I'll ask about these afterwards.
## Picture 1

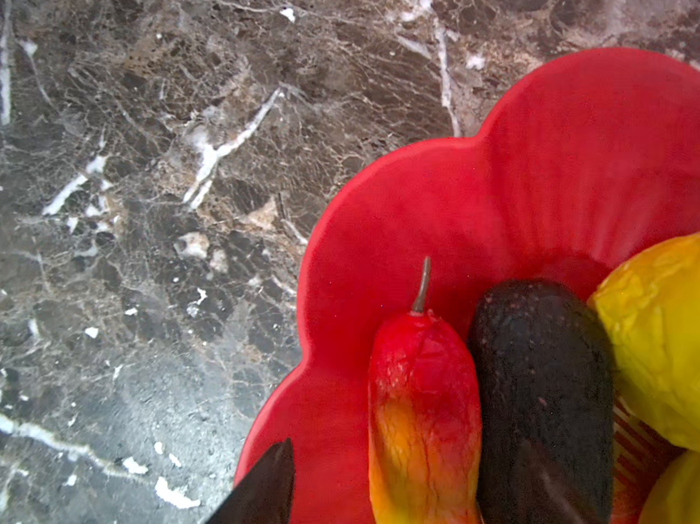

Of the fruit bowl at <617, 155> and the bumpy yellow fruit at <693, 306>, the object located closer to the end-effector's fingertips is the bumpy yellow fruit.
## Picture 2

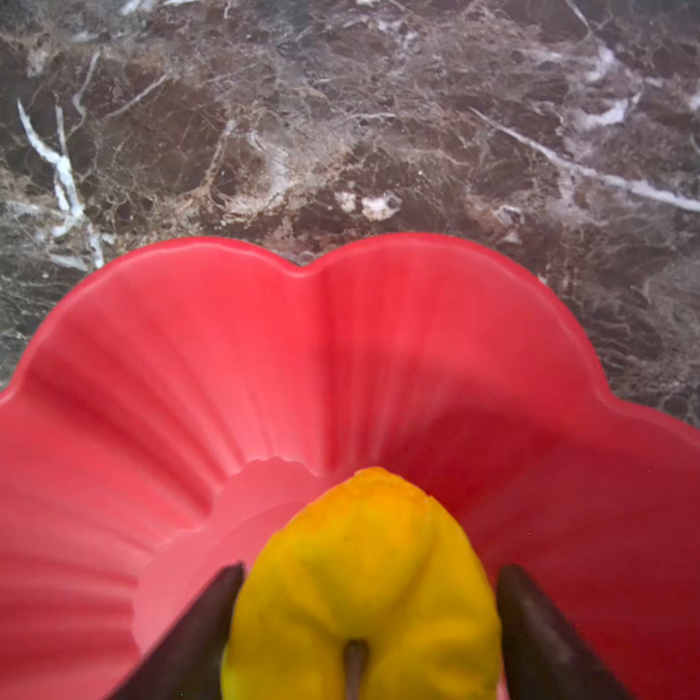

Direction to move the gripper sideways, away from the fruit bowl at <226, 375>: right.
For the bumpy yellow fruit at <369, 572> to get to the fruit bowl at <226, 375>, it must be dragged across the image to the left.
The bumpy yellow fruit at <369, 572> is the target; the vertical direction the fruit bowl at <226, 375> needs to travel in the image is down.
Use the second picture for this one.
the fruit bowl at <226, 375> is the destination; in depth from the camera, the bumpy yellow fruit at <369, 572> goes farther
